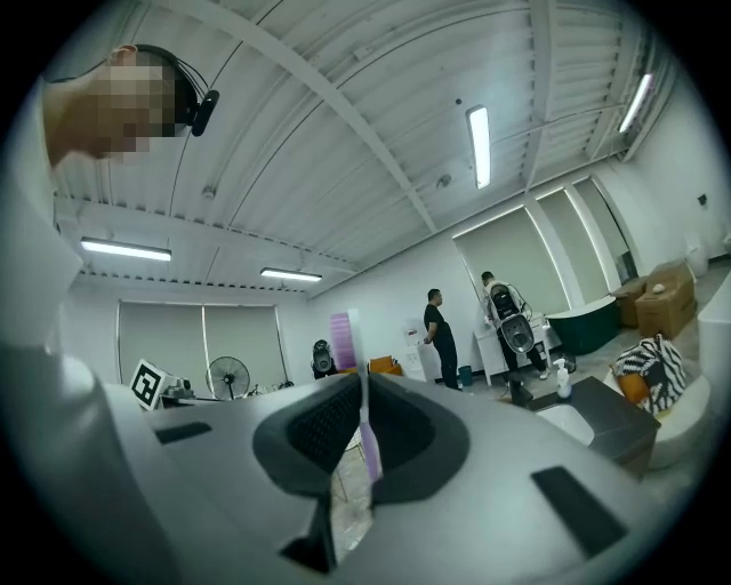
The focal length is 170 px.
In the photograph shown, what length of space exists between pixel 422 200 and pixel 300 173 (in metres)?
1.703

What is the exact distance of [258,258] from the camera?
252.7 centimetres

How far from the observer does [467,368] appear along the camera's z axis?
2.349m

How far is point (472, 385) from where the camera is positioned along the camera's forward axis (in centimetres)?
222.5

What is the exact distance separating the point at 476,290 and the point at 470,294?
0.138 m

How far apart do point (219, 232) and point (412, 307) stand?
3289mm

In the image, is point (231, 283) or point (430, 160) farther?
point (231, 283)

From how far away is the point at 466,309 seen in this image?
9.002ft

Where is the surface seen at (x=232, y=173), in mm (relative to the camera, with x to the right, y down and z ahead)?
(-1169, -1045, 1130)

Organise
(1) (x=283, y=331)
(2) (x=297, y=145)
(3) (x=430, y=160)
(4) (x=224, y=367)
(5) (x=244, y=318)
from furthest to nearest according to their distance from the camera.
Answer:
1. (1) (x=283, y=331)
2. (5) (x=244, y=318)
3. (4) (x=224, y=367)
4. (3) (x=430, y=160)
5. (2) (x=297, y=145)

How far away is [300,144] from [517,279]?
3.490 meters

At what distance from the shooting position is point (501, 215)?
8.145ft

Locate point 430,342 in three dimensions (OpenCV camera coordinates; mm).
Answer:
(947, 743, 2325)

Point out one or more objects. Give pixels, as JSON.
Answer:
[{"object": "counter", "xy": [612, 425]}, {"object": "thin purple toothbrush", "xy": [369, 447]}]

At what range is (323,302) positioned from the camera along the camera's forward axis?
455.7cm

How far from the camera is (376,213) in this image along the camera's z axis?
2.306 meters

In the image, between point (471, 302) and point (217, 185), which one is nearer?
point (217, 185)

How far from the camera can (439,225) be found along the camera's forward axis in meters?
2.858
